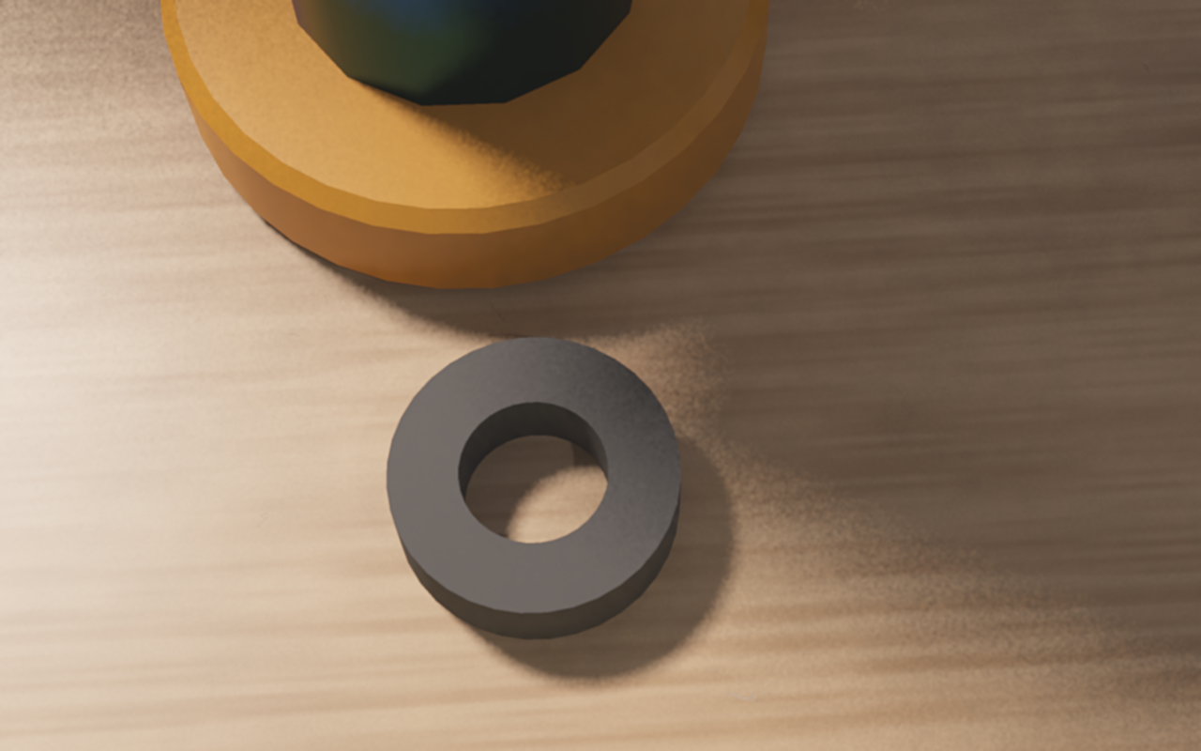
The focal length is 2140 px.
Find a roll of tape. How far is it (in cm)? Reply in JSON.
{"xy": [503, 412], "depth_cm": 46.1}
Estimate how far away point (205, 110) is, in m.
0.47
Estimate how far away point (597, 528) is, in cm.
44.7
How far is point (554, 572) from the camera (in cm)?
44.4
